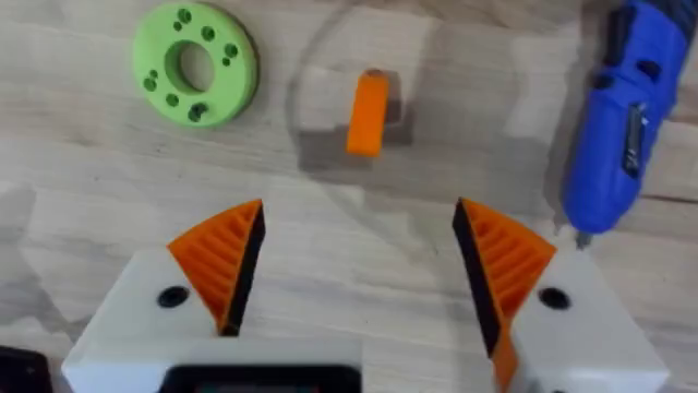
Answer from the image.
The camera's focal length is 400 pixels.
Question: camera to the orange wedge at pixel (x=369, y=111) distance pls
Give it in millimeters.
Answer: around 240 millimetres

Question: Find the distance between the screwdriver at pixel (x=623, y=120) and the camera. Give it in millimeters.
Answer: around 259 millimetres

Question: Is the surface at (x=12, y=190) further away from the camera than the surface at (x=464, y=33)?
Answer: yes

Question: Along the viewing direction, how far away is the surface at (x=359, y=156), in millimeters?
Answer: around 324 millimetres

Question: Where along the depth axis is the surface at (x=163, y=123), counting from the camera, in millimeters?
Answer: around 326 millimetres

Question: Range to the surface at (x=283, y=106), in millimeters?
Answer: around 314 millimetres

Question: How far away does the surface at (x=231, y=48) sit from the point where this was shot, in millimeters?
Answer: around 290 millimetres

